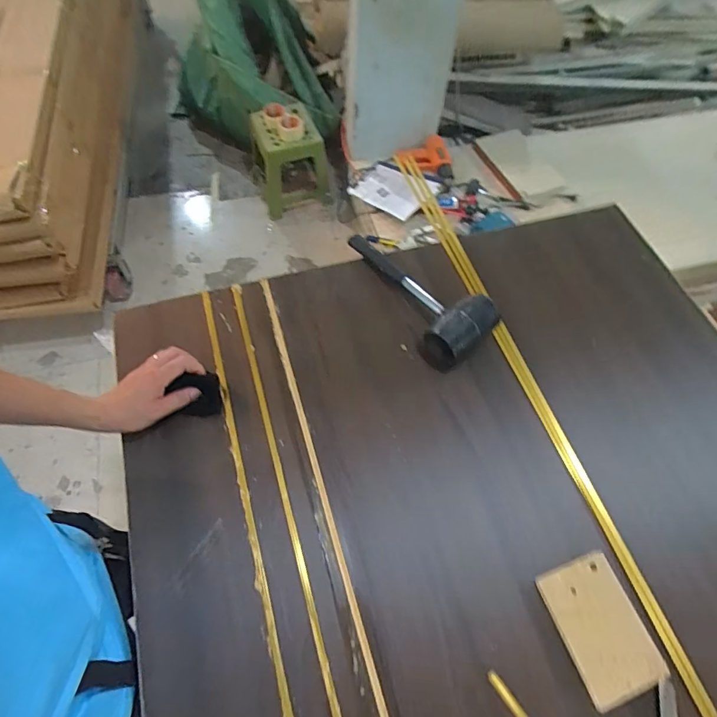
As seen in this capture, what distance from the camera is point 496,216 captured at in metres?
1.586

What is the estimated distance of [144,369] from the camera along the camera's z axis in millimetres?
619

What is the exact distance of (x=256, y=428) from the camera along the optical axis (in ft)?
2.134

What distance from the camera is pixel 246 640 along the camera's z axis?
0.521 metres

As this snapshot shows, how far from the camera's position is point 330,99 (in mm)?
2098

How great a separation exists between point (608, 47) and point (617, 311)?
84.16 inches

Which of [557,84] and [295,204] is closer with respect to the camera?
[295,204]

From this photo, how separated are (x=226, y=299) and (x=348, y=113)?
1.553m

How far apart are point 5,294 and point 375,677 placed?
4.745 ft

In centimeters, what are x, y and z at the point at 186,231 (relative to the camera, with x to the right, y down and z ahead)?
(-74.0, -54.5, 191.0)

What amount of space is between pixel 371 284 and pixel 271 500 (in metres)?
0.382

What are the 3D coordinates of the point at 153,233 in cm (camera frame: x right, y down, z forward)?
(-83.2, -50.5, 180.2)

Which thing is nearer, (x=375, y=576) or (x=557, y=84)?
(x=375, y=576)

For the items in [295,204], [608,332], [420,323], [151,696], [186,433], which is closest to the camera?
[151,696]

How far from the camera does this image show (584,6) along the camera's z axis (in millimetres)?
1963

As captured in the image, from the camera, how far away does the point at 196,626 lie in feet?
1.726

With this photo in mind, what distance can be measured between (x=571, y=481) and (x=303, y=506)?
377mm

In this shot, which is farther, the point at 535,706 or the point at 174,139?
the point at 174,139

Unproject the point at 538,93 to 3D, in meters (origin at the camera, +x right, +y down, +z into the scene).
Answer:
(0.919, -1.357, 2.278)

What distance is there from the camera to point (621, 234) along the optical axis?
0.789m

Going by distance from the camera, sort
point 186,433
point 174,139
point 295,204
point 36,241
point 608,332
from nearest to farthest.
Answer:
point 186,433, point 608,332, point 36,241, point 295,204, point 174,139

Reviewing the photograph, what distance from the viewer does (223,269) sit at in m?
1.835

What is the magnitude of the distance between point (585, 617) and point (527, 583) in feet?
0.232
